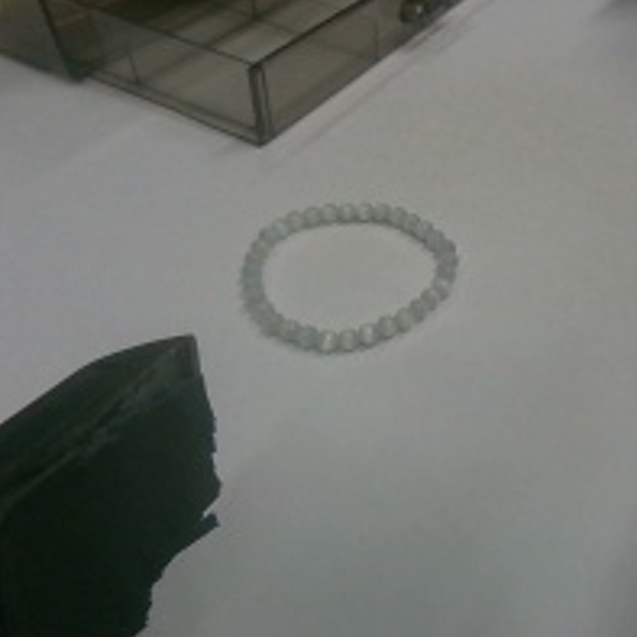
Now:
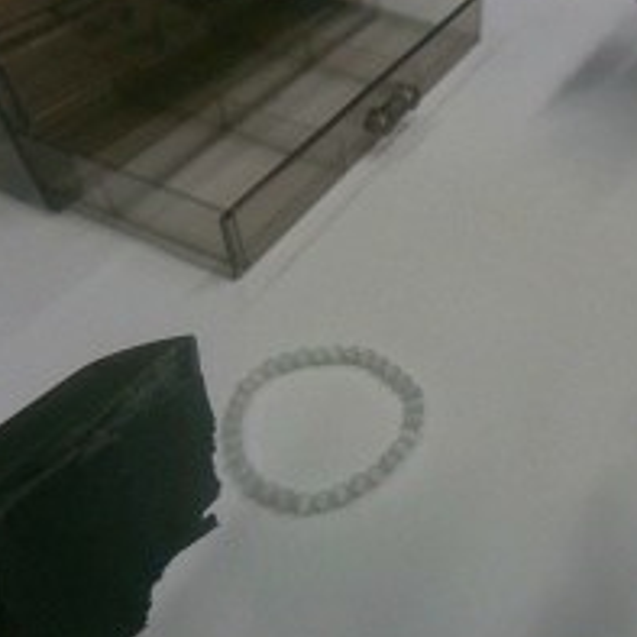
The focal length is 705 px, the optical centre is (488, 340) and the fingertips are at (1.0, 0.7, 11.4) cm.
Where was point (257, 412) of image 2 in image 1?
[279, 259]
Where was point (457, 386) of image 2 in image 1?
[493, 247]
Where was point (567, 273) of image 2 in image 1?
[612, 158]
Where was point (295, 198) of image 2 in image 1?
[324, 80]
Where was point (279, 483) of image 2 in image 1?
[301, 321]
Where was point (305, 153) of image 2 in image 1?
[338, 24]
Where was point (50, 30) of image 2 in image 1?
out of view
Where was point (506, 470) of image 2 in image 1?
[545, 324]
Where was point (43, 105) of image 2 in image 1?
out of view
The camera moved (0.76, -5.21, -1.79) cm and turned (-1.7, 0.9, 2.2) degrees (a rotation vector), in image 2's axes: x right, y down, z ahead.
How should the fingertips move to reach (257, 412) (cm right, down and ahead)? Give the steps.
Match in image 1: (279, 259)
Lens distortion: small
With the camera's turn undone = (279, 259) rotated by (1.7, -0.9, -2.2) degrees = (263, 246)
Parallax in y = 246 - 412 = -166 px
Pixels from centre = 246 - 340 = -94 px
Depth = (focal length * move down - pixels from centre * move ahead) / parallax = (705 * (-5.21) - (-94) * (-1.79)) / (-166) = (-3673.05 - 168.26) / (-166) = -3841.31 / (-166) = 23.1 cm
Right of the camera = (x - centre x) * depth / focal length = (257 - 488) * 23.1 / 705 = -7.6 cm
Down from the camera = (y - centre y) * depth / focal length = (412 - 340) * 23.1 / 705 = 2.4 cm
From the fingertips = (right, down, depth) - fingertips = (-7.6, 2.4, 23.1) - (1.0, 0.7, 11.4) = (-8.6, 1.7, 11.7) cm
Between the fingers? no
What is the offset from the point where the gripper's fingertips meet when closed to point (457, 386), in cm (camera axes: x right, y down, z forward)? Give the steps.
Match in image 1: (493, 247)
Lens distortion: small
With the camera's turn undone = (493, 247) rotated by (1.7, -0.9, -2.2) degrees = (478, 226)
Parallax in y = 226 - 386 = -160 px
Pixels from centre = 226 - 340 = -114 px
Depth = (focal length * move down - pixels from centre * move ahead) / parallax = (705 * (-5.21) - (-114) * (-1.79)) / (-160) = (-3673.05 - 204.06) / (-160) = -3877.11 / (-160) = 24.2 cm
Right of the camera = (x - centre x) * depth / focal length = (457 - 488) * 24.2 / 705 = -1.1 cm
Down from the camera = (y - centre y) * depth / focal length = (386 - 340) * 24.2 / 705 = 1.6 cm
From the fingertips = (right, down, depth) - fingertips = (-1.1, 1.6, 24.2) - (1.0, 0.7, 11.4) = (-2.1, 0.9, 12.8) cm
Between the fingers? no
